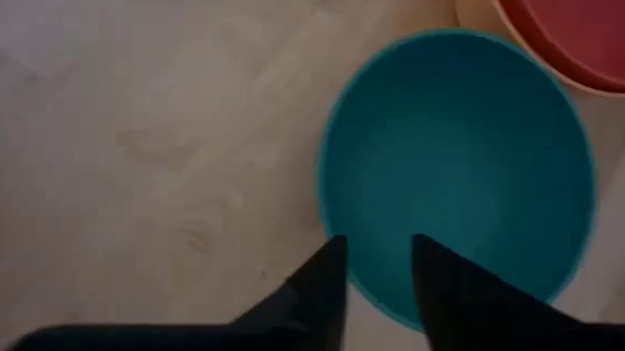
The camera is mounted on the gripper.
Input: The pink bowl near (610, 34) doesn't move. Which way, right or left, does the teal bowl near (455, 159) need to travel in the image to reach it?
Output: Right.
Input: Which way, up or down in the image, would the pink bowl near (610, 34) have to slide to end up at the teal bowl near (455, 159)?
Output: Down.
